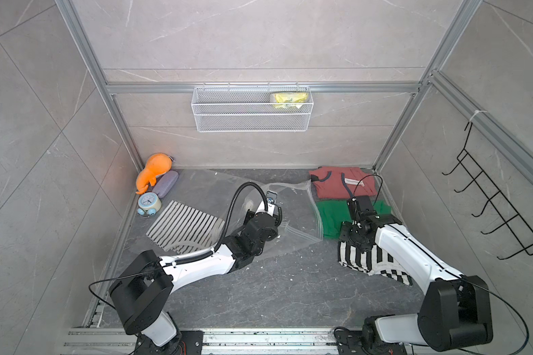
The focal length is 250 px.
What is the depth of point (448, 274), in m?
0.452
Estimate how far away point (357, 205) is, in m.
0.708
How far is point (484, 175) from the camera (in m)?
0.712
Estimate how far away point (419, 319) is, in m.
0.469
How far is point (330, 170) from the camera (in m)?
1.192
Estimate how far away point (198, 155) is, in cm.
121.1
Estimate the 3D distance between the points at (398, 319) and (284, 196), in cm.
63.4
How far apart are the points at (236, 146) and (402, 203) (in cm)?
79.4
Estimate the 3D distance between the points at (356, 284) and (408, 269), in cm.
39.7
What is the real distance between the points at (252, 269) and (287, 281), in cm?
13.1
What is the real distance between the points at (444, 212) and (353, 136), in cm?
46.7
